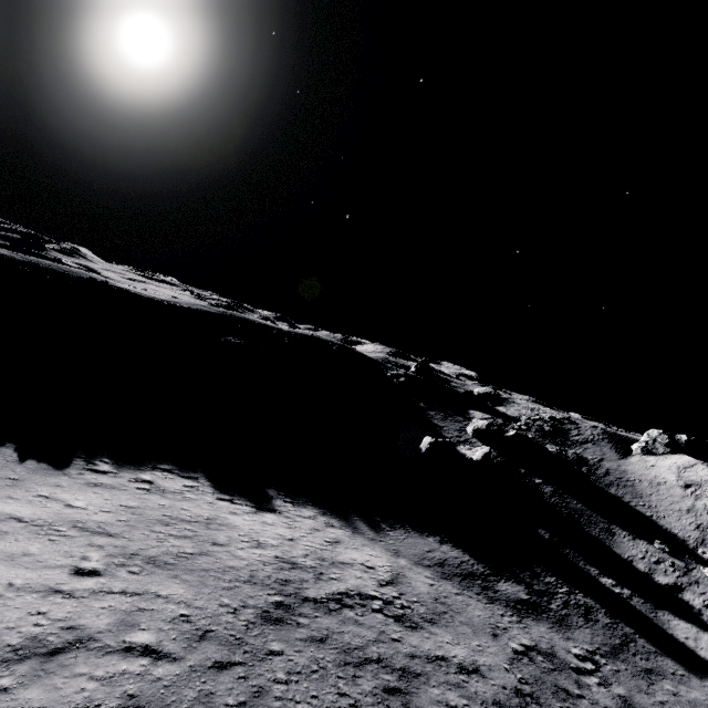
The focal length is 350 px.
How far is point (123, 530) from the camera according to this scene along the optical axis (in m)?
13.2

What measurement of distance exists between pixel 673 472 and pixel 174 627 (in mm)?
40978

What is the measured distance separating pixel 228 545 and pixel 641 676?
1944cm

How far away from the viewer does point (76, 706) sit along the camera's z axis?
24.3 feet

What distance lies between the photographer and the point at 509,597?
736 inches

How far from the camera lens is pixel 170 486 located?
1738 centimetres

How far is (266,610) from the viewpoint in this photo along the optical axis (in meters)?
11.7

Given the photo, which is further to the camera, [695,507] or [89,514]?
[695,507]

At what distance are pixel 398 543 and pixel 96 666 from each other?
14.8 m

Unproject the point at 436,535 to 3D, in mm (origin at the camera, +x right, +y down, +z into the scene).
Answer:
(5158, 11390, 22156)

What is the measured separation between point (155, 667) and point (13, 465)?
11.6 metres

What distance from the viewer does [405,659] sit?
39.2 ft

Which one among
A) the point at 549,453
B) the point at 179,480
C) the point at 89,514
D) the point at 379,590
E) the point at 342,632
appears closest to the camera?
the point at 342,632

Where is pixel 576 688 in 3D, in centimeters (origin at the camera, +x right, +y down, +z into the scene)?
(891, 1338, 1416)

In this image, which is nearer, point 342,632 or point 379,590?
point 342,632

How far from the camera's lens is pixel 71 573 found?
34.7 feet

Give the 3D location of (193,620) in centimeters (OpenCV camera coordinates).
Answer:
(-471, 778, 1035)

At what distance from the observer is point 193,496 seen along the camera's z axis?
17156mm

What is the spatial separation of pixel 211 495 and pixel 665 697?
22.1m

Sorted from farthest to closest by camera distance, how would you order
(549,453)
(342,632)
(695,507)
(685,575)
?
1. (549,453)
2. (695,507)
3. (685,575)
4. (342,632)

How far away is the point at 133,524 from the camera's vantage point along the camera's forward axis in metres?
13.7

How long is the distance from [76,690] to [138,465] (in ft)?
38.8
